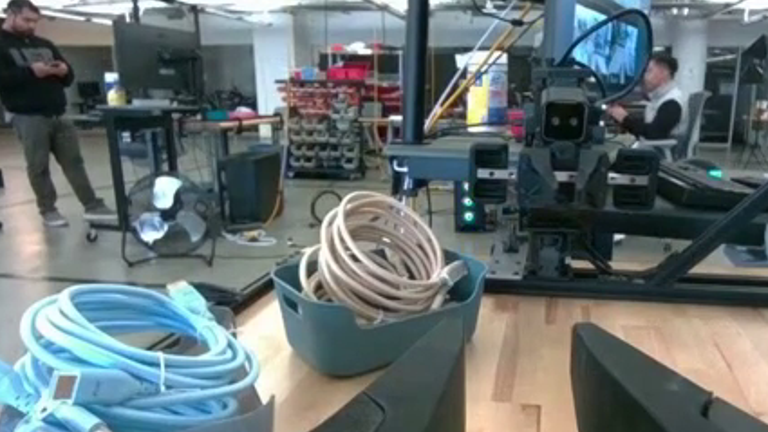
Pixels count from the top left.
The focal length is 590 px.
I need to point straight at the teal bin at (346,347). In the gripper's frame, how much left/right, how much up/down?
105 millimetres left, 177 millimetres down
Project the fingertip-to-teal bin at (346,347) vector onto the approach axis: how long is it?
306 millimetres
